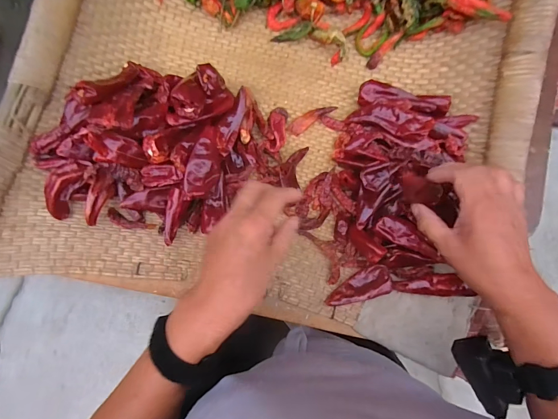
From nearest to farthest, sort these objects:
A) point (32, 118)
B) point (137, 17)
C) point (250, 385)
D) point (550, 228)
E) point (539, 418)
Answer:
point (250, 385)
point (539, 418)
point (32, 118)
point (137, 17)
point (550, 228)

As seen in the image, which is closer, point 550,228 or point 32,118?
point 32,118

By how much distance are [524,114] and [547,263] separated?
1.267 m

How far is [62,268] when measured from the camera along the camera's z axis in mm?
340

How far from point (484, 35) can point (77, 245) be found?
57.4 cm

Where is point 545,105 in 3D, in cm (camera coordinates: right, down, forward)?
(39.8, -15.7, 51.1)

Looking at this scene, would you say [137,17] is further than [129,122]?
Yes

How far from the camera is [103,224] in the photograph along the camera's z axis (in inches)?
14.82

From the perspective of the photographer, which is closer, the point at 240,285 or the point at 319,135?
the point at 240,285

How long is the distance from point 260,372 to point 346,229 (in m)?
0.221

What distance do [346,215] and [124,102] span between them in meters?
0.305

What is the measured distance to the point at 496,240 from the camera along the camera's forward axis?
0.306 meters

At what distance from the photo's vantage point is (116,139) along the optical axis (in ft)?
1.142

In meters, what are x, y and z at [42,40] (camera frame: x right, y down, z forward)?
(-0.271, -0.193, 0.342)

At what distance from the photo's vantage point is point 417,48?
0.475m

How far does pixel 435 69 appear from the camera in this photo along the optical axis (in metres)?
0.468

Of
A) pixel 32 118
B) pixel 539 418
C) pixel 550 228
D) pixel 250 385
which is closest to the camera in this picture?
pixel 250 385

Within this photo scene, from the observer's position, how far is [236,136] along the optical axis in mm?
403

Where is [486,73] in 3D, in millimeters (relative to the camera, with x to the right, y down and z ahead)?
(264, -175, 430)

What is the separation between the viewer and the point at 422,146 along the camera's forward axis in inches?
16.11

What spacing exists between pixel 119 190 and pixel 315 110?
0.280m

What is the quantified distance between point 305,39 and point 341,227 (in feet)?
0.903

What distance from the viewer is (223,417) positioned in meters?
0.212
